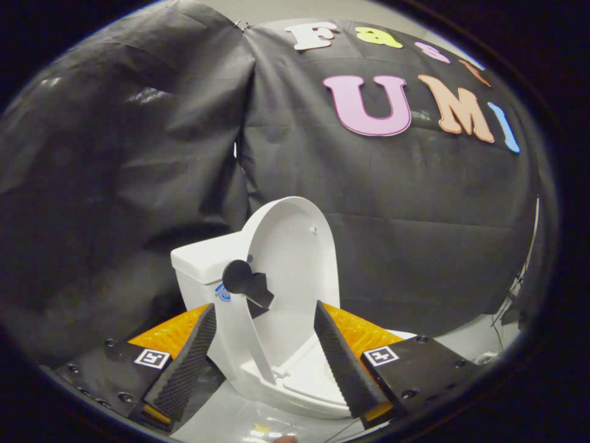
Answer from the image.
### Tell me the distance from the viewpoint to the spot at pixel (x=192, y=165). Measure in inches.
Estimated at 17.1in.

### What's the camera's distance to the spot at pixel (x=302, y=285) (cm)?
About 40.8cm.

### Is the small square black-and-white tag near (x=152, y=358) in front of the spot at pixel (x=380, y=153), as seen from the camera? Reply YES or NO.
YES

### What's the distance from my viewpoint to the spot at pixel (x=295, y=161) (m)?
It's roughly 0.654m from the lens.

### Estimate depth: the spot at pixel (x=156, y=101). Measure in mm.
Maybe 312mm.

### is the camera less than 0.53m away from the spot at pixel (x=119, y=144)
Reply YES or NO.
YES

